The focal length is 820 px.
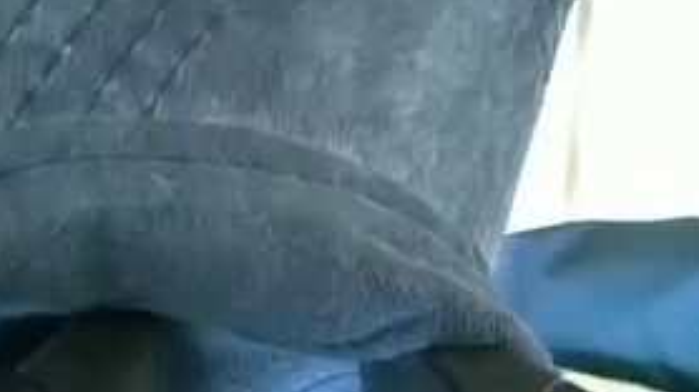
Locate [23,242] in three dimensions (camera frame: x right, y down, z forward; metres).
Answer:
(-0.034, 0.005, 0.082)

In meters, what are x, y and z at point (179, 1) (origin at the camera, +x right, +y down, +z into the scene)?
(-0.020, -0.023, 0.095)

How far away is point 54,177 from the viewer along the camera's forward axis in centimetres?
8.4

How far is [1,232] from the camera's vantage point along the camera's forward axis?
0.268ft

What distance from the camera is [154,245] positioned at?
0.084 m

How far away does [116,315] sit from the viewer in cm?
8.5

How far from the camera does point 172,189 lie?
0.085 meters

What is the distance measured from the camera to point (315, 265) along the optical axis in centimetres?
8.6

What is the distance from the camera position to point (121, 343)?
0.079m

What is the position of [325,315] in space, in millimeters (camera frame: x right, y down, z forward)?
(-3, 12, 86)

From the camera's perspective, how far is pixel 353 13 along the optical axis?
105 millimetres

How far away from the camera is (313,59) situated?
10.2 cm
